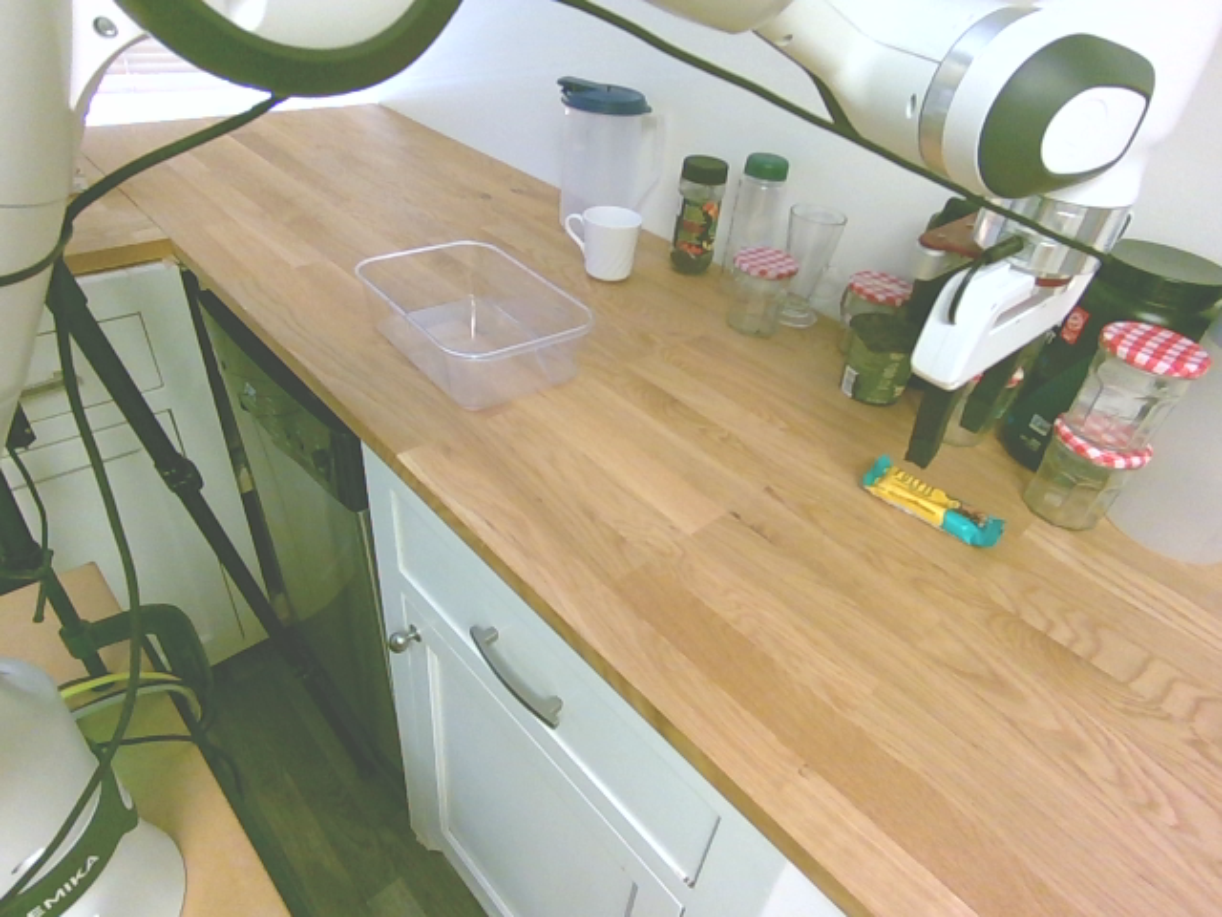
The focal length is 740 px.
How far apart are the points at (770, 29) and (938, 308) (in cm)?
20.7
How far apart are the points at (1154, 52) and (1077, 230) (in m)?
0.102
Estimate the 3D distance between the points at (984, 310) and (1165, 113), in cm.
14.1
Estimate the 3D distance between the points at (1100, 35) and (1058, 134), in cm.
5.2
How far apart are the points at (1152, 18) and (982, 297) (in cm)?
16.2
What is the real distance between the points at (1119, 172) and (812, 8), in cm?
21.6
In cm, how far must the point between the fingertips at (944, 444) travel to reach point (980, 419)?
4.3
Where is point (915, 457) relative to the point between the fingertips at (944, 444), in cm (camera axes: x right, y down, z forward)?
-3.7, 1.2, -3.0
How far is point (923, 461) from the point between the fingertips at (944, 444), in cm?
5.0
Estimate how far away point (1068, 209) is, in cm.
46.6
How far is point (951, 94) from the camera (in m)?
0.409
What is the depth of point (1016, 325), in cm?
53.0
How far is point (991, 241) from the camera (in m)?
0.506
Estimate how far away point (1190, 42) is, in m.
0.407
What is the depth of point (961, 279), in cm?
48.5
